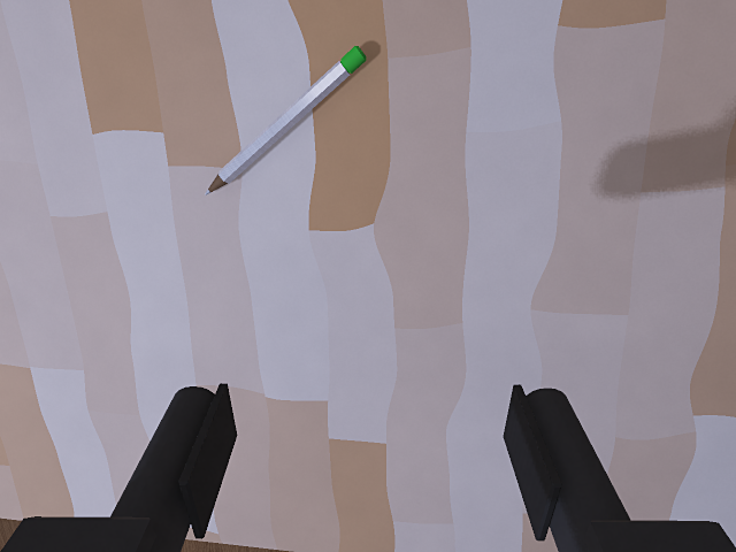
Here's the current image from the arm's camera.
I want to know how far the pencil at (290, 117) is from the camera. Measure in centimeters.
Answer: 20.1 cm
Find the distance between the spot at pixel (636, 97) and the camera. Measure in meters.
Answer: 0.184 m
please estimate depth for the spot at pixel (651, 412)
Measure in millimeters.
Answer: 220 mm
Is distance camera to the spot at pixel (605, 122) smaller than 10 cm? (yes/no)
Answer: No
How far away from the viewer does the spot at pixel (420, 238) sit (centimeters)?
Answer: 21.4 cm
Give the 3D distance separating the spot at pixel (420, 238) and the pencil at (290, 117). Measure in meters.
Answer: 0.079 m
